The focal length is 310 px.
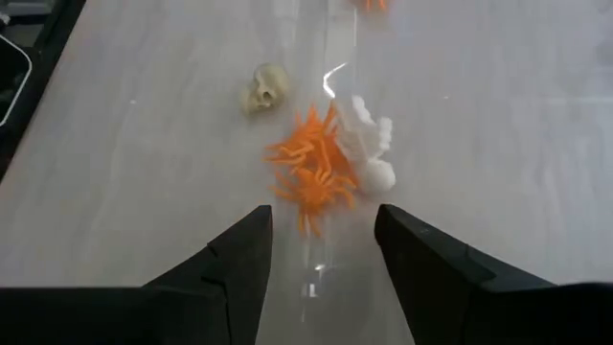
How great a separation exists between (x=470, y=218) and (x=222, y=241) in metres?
0.083

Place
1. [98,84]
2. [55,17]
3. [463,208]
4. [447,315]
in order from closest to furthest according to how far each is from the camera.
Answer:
1. [447,315]
2. [463,208]
3. [98,84]
4. [55,17]

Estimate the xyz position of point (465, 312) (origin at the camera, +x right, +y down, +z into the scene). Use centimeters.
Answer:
(3.3, 2.9, 6.3)

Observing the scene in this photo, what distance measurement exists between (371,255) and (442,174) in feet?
0.130

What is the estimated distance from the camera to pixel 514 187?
109mm

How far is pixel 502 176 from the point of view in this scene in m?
0.111

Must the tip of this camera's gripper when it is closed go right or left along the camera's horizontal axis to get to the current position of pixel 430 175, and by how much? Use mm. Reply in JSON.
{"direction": "right", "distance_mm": 35}

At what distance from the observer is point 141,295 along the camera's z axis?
0.035 m

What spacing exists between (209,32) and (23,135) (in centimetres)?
10.1

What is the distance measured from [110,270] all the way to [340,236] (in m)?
0.086

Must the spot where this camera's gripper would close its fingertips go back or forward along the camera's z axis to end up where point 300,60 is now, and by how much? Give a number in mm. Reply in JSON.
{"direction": "forward", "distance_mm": 34}

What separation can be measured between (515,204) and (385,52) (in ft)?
0.266

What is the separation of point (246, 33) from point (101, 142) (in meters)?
0.085

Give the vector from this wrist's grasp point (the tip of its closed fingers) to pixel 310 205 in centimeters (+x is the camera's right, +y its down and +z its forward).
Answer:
(-0.8, -0.6, 0.6)

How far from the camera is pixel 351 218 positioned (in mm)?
112

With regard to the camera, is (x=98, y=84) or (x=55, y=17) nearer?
(x=98, y=84)

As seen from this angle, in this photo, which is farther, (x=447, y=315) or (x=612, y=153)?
(x=612, y=153)

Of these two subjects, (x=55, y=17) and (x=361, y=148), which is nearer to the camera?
(x=361, y=148)

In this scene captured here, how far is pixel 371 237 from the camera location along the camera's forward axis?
0.355ft

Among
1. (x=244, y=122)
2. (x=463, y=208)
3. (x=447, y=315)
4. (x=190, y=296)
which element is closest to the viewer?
(x=190, y=296)

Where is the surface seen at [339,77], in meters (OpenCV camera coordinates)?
(0.015, -0.041, 0.137)

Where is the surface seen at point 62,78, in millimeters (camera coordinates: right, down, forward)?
(-125, -48, 159)

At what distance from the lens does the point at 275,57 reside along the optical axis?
14.6 cm

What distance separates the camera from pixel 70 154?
0.455ft

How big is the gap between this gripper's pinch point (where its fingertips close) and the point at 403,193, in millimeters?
27

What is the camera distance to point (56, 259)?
12.0 centimetres

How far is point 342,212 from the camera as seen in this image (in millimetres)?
113
